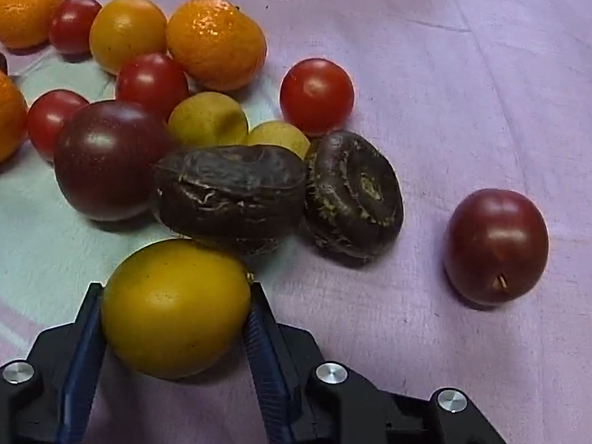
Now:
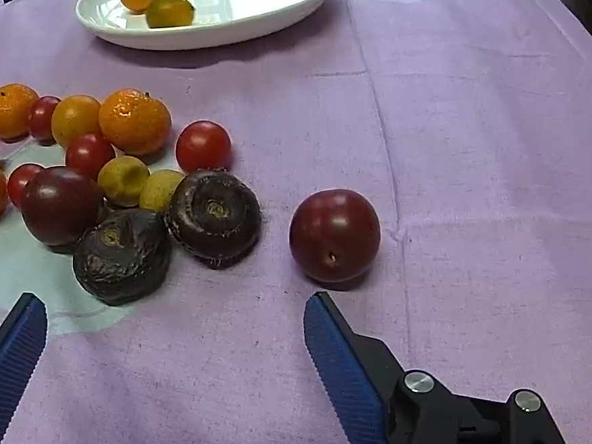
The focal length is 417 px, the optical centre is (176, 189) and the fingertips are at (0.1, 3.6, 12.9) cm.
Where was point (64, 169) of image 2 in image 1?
[118, 104]
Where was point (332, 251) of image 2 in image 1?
[503, 272]
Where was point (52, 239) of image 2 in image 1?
[102, 211]
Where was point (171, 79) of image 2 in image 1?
out of view
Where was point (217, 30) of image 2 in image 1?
out of view
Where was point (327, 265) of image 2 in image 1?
[493, 288]
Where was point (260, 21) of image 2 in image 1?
out of view
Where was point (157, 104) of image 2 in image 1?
[253, 24]
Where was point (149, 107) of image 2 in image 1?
[247, 27]
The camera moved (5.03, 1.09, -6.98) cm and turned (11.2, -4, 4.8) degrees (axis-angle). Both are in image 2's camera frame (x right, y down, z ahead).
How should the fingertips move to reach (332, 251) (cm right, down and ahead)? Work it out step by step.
Match in image 1: (503, 272)
Lens distortion: too large to triangulate
Depth: about 15.2 cm
Right of the camera: about 6.0 cm
Down from the camera: about 2.4 cm
Offset = (right, down, depth) - fingertips = (6.0, 2.4, 15.2) - (0.1, 3.6, 12.9) = (5.9, -1.2, 2.3) cm
Would the fingertips close on that exact spot? no
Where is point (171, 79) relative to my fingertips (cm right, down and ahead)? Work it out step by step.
Match in image 1: out of view, so can't triangulate
Depth: about 30.4 cm
Right of the camera: about -0.4 cm
Down from the camera: about -8.3 cm
Offset = (right, down, depth) - fingertips = (-0.4, -8.3, 30.4) - (0.1, 3.6, 12.9) = (-0.5, -11.9, 17.5) cm
Would the fingertips close on that exact spot? no
